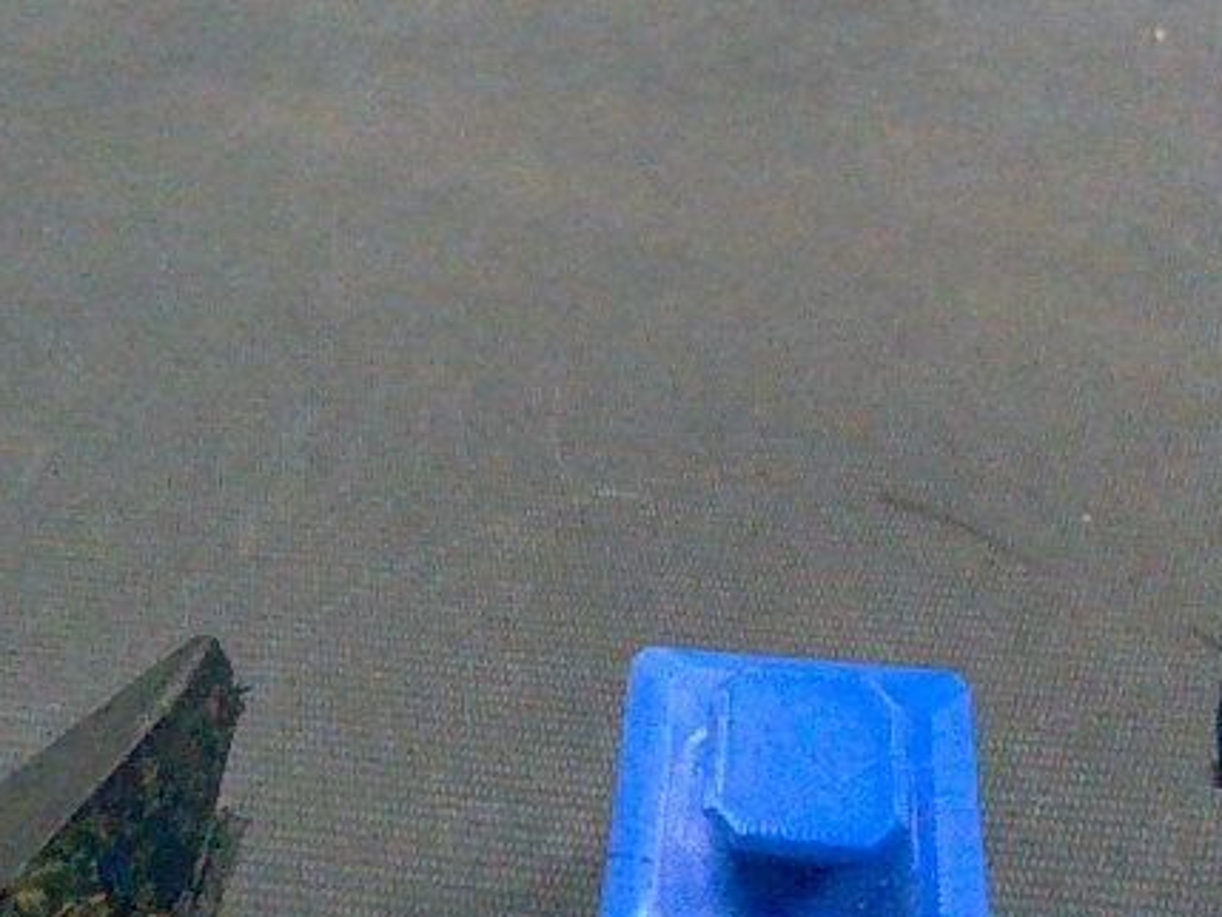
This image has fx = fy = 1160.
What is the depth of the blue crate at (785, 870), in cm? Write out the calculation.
True size ~ 4.2 cm
Opposite edges: (608, 870), (984, 870)
Size in pixels = 984 - 608 = 376 px
Distance from the camera = focal length * true size / size in pixels = 1160 * 4.2 / 376 = 13.0 cm
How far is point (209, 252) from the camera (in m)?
0.345
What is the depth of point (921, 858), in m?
0.127
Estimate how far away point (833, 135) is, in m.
0.384
